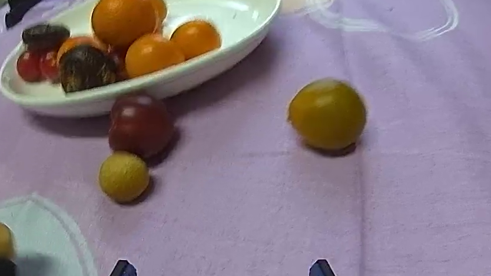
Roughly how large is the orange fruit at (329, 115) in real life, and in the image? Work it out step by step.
Actual span ≈ 4.0 cm
Opposite edges: (308, 83), (350, 147)
Span in pixels = √((350 - 308)² + (147 - 83)²) = 77 px
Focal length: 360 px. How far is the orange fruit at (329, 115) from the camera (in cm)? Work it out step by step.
Depth = focal length · actual span / span in pixels = 360 · 4.0 / 77 = 18.7 cm
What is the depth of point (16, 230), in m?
0.187
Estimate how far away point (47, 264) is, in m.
0.168
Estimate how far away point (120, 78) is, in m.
0.235
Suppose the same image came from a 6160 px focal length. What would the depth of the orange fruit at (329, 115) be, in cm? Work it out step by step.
Depth = focal length · actual span / span in pixels = 6160 · 4.0 / 77 = 320.0 cm
